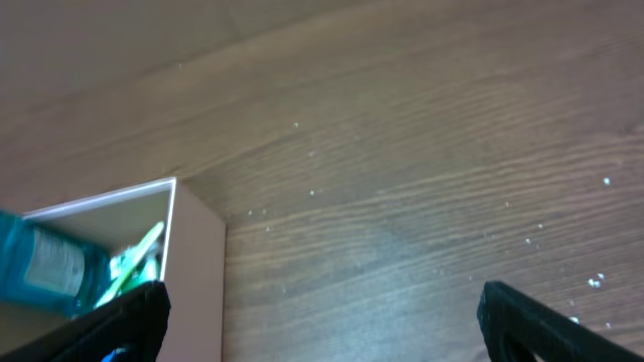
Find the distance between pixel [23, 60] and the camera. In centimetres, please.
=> The depth is 54.6 cm.
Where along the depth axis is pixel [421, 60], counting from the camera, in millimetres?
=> Roughly 453 mm from the viewpoint.
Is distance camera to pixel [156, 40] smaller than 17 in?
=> Nope
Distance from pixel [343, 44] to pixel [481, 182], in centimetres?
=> Around 30.4 cm, point to point.
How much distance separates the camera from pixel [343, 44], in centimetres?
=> Maybe 51.0 cm.
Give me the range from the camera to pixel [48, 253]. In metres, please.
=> 0.309 m from the camera.
